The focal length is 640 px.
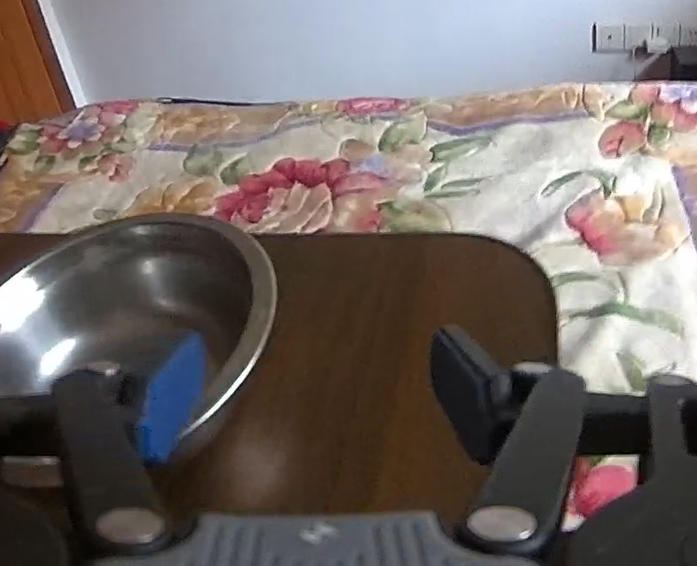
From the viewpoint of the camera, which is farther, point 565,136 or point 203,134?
point 203,134

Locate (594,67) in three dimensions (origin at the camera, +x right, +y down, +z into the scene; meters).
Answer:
(0.665, -0.559, 1.515)

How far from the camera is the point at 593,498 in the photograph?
1.491ft

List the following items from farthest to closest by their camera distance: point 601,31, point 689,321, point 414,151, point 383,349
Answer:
point 601,31, point 414,151, point 689,321, point 383,349

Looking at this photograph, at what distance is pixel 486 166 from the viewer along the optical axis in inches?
33.48

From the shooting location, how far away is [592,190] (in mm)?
741

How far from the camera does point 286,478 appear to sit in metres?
0.181

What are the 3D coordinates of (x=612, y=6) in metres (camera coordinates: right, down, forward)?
(0.689, -0.685, 1.390)

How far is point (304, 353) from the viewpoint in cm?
21.6

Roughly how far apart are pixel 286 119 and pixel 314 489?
92.2 centimetres

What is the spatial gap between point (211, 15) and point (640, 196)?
139.1 cm

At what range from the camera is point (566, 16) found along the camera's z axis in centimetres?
144.3

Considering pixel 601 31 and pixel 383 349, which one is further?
pixel 601 31

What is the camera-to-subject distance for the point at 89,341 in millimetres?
204

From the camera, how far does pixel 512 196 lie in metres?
0.795

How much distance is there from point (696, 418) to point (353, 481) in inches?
4.57

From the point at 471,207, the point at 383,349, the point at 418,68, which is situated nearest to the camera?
the point at 383,349

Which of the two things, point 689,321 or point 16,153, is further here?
point 16,153

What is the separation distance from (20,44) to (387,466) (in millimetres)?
1890

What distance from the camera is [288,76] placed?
1755mm

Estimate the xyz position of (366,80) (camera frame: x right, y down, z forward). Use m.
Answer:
(0.054, -0.570, 1.709)

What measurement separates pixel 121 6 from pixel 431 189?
1.374 meters

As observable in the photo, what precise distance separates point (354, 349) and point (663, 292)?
50.5cm
